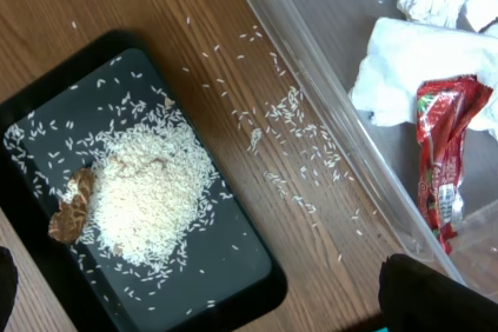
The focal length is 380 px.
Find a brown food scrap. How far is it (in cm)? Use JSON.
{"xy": [70, 219], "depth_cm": 34.8}
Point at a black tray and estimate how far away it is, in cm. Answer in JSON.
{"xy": [239, 280], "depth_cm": 36.0}
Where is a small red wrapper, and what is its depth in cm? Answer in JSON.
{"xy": [451, 99], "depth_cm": 29.5}
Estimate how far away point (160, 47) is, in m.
0.351
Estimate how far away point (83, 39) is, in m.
0.358
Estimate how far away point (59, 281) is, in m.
0.358
